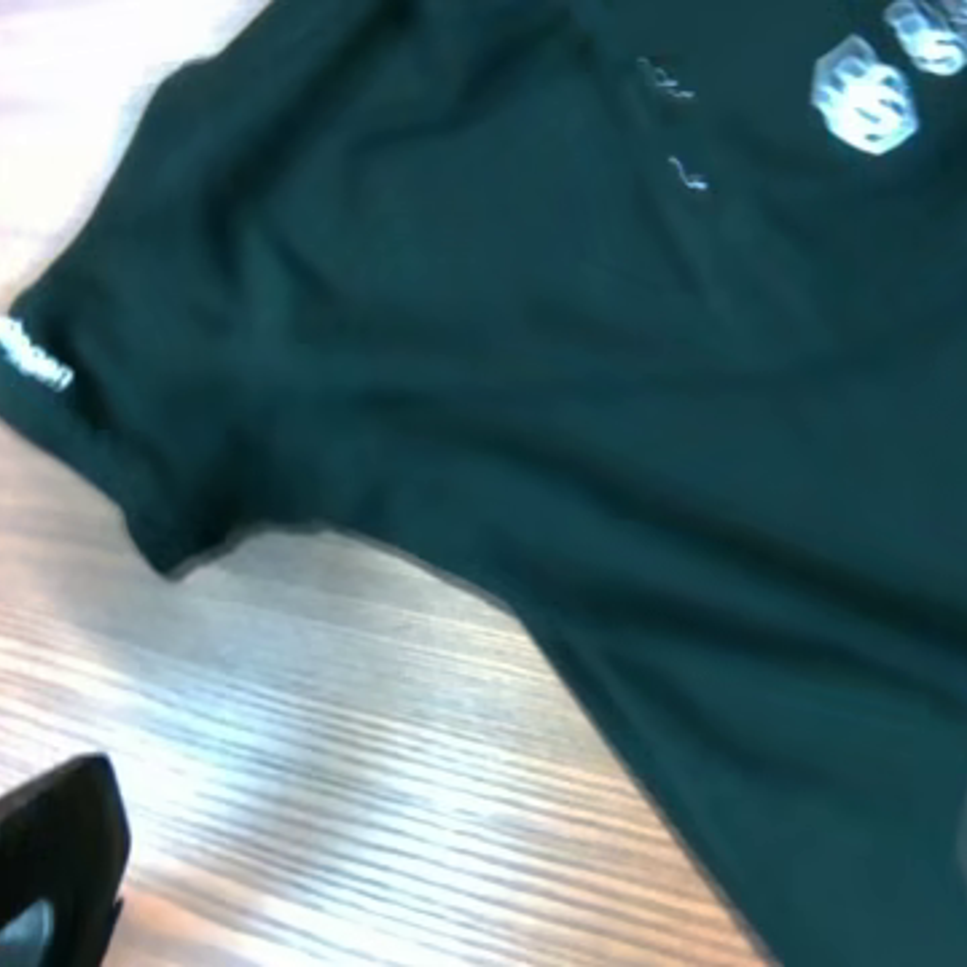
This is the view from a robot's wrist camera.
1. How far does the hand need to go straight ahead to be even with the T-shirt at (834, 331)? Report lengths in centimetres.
About 21.3 cm, forward only.
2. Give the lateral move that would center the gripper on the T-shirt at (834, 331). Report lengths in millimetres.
About 89 mm to the right, I think.
